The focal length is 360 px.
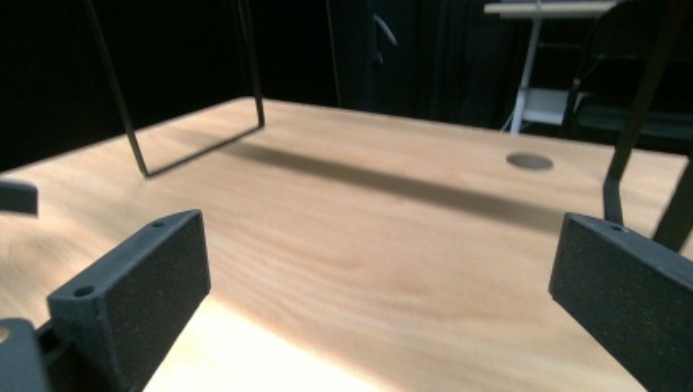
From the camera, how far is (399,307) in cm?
16.2

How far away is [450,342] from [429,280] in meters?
0.037

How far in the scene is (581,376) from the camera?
13.1 centimetres

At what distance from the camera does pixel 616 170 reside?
276 mm

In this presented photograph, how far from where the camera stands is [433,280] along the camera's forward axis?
0.177m

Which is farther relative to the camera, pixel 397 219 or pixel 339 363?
pixel 397 219

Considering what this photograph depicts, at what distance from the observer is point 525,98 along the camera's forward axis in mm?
1558

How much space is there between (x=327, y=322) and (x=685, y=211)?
6.23 inches

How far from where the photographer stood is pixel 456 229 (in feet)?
0.722

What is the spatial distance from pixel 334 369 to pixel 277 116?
36.5cm

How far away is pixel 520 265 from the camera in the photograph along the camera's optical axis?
0.185 meters

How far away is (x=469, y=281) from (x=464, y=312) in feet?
0.071

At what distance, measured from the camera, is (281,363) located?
0.455 ft

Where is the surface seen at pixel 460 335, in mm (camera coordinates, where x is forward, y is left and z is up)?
(148, -48, -58)

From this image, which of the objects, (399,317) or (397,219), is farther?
(397,219)

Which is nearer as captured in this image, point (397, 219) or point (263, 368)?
point (263, 368)

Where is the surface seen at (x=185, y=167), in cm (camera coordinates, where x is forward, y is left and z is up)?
(32.5, 14.7, 2.6)
